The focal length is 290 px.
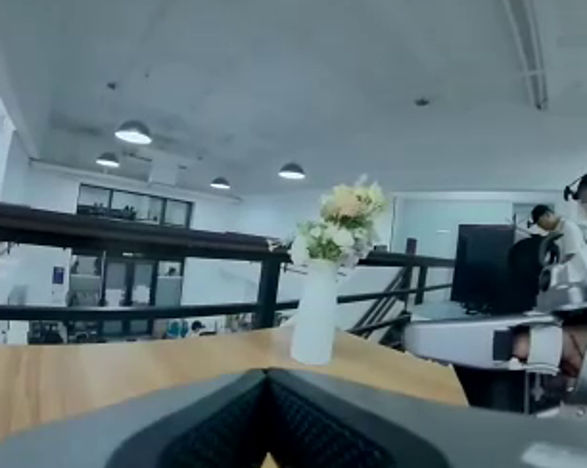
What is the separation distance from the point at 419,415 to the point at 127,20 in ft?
12.83

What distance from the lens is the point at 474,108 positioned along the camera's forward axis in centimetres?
419.9

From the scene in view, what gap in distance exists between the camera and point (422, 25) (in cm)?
270.0

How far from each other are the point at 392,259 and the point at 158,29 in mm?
3486

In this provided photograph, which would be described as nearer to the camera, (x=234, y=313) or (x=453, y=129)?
(x=234, y=313)

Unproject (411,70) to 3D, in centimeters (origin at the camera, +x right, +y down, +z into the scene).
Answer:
(162.6, -219.1, 349.7)

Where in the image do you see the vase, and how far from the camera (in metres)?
(313, 309), 0.632 metres

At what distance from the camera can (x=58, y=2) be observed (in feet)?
6.29

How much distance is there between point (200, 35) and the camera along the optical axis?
2932mm

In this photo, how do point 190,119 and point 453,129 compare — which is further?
point 190,119

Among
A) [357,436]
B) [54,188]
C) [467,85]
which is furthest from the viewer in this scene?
[54,188]

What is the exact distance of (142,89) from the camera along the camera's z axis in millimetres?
3836

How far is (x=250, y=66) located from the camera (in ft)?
11.84

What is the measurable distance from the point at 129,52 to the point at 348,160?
4270mm

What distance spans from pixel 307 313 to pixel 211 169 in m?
6.63

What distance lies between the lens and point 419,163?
488.5cm

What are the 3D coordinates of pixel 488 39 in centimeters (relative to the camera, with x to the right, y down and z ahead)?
(231.6, -222.9, 268.6)

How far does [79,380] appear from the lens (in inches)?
14.26
